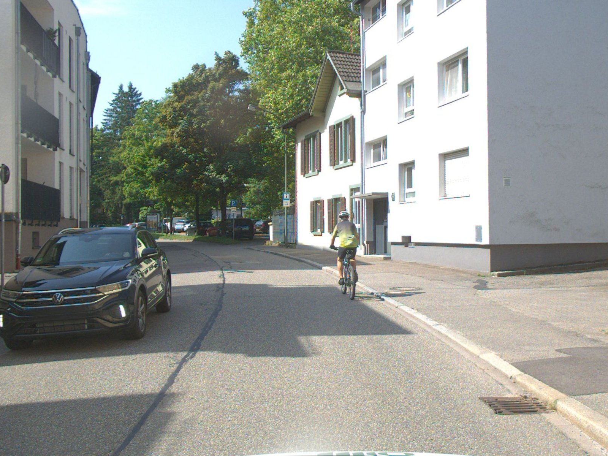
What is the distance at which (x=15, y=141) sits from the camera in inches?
796

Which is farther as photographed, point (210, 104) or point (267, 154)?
point (267, 154)

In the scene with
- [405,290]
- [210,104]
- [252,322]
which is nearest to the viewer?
[252,322]

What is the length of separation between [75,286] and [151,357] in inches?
76.9

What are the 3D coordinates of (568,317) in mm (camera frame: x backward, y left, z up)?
(-9656, -4233, -1361)

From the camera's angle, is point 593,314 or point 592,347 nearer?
point 592,347

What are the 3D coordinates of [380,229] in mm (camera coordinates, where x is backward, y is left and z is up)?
(-24889, -3140, -58)

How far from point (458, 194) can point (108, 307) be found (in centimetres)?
1292

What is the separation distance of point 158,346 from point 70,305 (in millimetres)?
1455

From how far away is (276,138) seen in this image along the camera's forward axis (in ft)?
144

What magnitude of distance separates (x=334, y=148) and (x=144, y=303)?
2078 centimetres

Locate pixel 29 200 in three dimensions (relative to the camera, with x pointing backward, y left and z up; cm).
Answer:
(-2132, 931, 88)

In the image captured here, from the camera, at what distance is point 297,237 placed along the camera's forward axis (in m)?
34.5

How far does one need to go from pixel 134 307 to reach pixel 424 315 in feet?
15.4

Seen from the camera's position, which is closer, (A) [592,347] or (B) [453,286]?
(A) [592,347]

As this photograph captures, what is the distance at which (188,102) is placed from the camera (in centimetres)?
4437

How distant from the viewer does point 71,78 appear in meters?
29.0

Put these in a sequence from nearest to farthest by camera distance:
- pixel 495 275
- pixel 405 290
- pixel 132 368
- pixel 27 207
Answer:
pixel 132 368, pixel 405 290, pixel 495 275, pixel 27 207

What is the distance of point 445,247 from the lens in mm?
19387

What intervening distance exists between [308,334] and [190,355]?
1884 millimetres

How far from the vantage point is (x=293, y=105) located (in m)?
44.0

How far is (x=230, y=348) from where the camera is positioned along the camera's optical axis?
7.74 metres

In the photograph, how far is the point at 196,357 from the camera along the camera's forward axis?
7.26 metres
